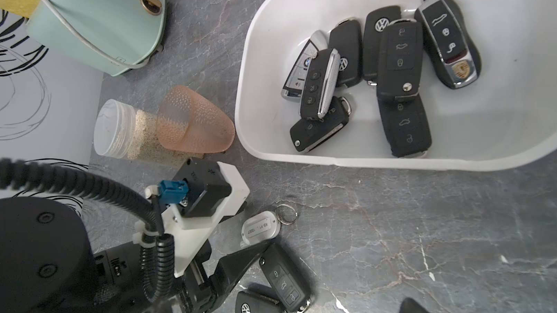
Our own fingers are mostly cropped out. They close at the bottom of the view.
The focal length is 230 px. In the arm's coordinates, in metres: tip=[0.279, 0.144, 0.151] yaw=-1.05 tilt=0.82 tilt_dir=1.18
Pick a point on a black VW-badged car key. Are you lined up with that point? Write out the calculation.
Black VW-badged car key: at (345, 40)
Spot straight below the gripper: (374, 252)
Error right in the image ≈ -0.015 m
Error up in the image ≈ 0.194 m
Image right, in the arm's axes = (cos(yaw), sin(yaw)) = (cos(-1.05), sin(-1.05)) = (0.498, -0.867)
Image up, in the arm's axes = (-sin(yaw), cos(yaw)) = (0.867, 0.498)
Move = error right × image right + error up × image up = -0.015 × (0.498, -0.867) + 0.194 × (0.867, 0.498) = (0.161, 0.110) m
Goal = tip + move = (0.279, 0.144) + (0.161, 0.110) = (0.440, 0.254) m
Length of the move = √(0.161² + 0.110²) = 0.195 m
Lined up (within 0.02 m)? 0.195 ≥ 0.02, so no
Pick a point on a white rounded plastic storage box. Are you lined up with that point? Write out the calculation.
White rounded plastic storage box: at (536, 12)
Spot straight below the gripper: (374, 252)
Error right in the image ≈ 0.124 m
Error up in the image ≈ 0.171 m
Image right, in the arm's axes = (cos(yaw), sin(yaw)) = (cos(-1.05), sin(-1.05)) = (0.498, -0.867)
Image up, in the arm's axes = (-sin(yaw), cos(yaw)) = (0.867, 0.498)
Move = error right × image right + error up × image up = 0.124 × (0.498, -0.867) + 0.171 × (0.867, 0.498) = (0.210, -0.022) m
Goal = tip + move = (0.279, 0.144) + (0.210, -0.022) = (0.489, 0.122) m
Length of the move = √(0.210² + (-0.022)²) = 0.211 m
Lined up (within 0.02 m)? 0.211 ≥ 0.02, so no
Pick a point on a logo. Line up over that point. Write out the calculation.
Logo: at (381, 23)
Spot straight below the gripper: (374, 252)
Error right in the image ≈ 0.020 m
Error up in the image ≈ 0.197 m
Image right, in the arm's axes = (cos(yaw), sin(yaw)) = (cos(-1.05), sin(-1.05)) = (0.498, -0.867)
Image up, in the arm's axes = (-sin(yaw), cos(yaw)) = (0.867, 0.498)
Move = error right × image right + error up × image up = 0.020 × (0.498, -0.867) + 0.197 × (0.867, 0.498) = (0.181, 0.081) m
Goal = tip + move = (0.279, 0.144) + (0.181, 0.081) = (0.460, 0.225) m
Length of the move = √(0.181² + 0.081²) = 0.198 m
Lined up before moving (within 0.02 m)? 0.198 ≥ 0.02, so no
